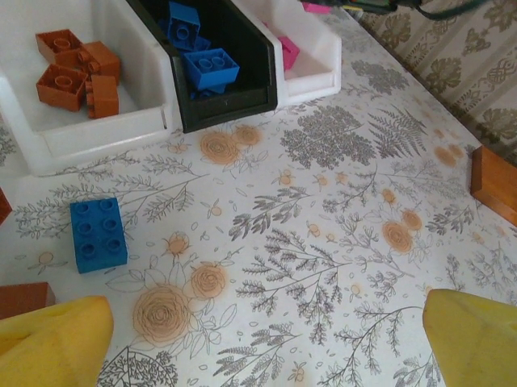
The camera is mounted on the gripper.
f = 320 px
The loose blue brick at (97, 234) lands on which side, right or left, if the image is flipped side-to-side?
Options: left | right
right
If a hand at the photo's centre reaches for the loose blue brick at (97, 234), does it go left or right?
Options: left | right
left
